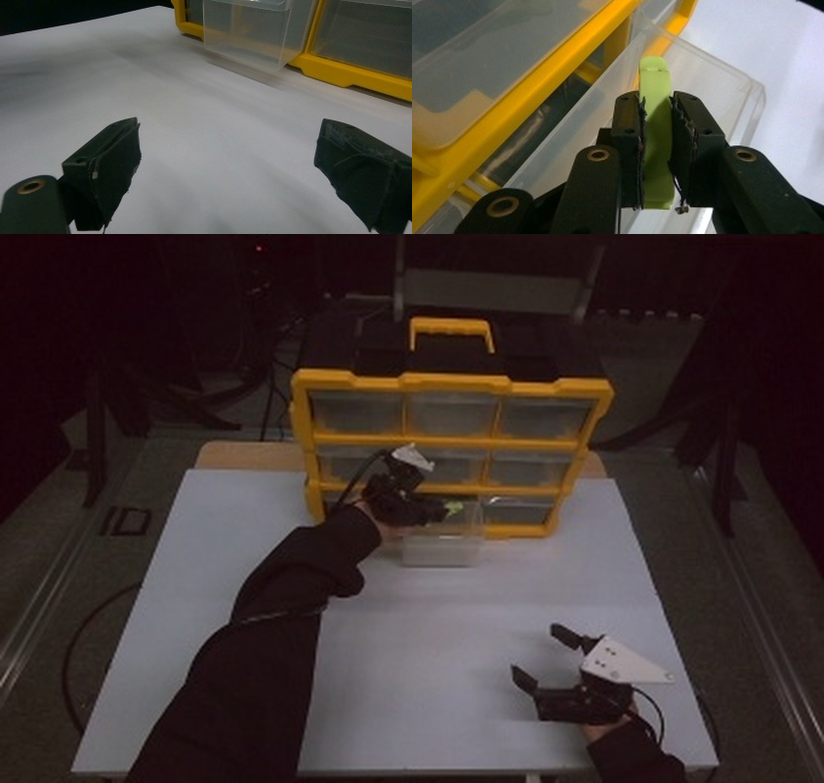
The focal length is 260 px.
- Range to the green clip at 656,136? (in inches) Digits only.
= 3.7
- camera to the spot at 753,72 longer than camera to the spot at 551,199? True or false?
= true
- From where the camera sits, does the spot at 514,194 lie nearer than the spot at 800,105? True or false?
= true
- Identify the one closer to the camera: the spot at 610,6 or the spot at 546,117.
= spot at 610,6
- please estimate depth for the spot at 430,227
(in inches) Digits only.
= 3.6
